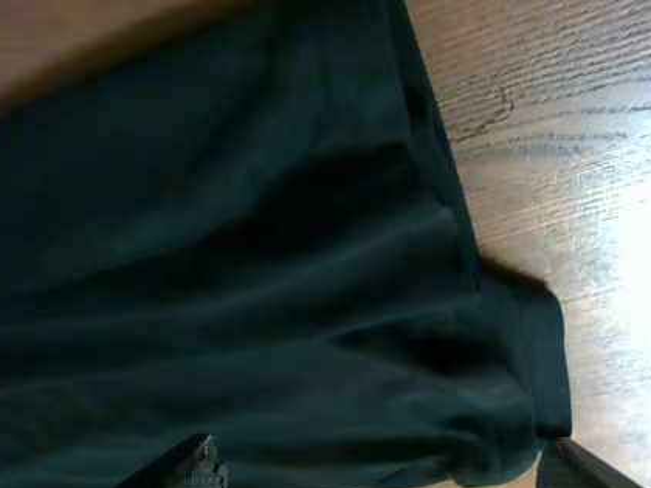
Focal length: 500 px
**Question:** Is the black fabric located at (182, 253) on the gripper's right or left side?
**Answer:** Left

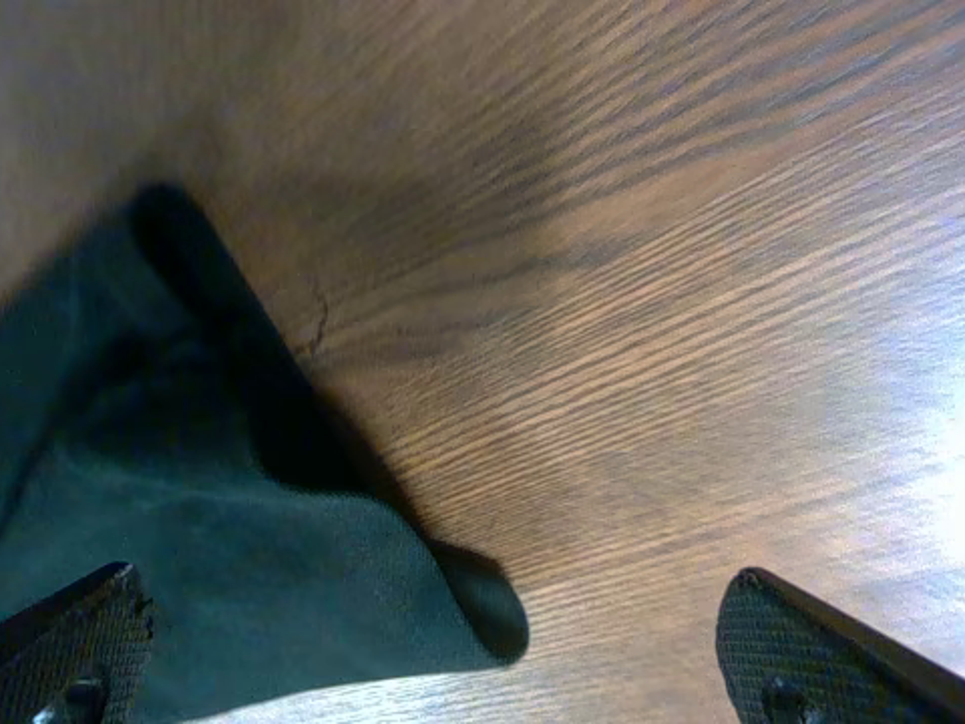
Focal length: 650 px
**Question:** Is the black fabric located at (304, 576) on the gripper's right or left side?
**Answer:** Left

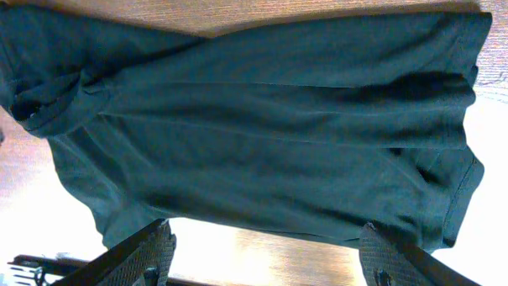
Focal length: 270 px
**Question:** Is the black fabric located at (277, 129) on the gripper's right or left side?
**Answer:** Right

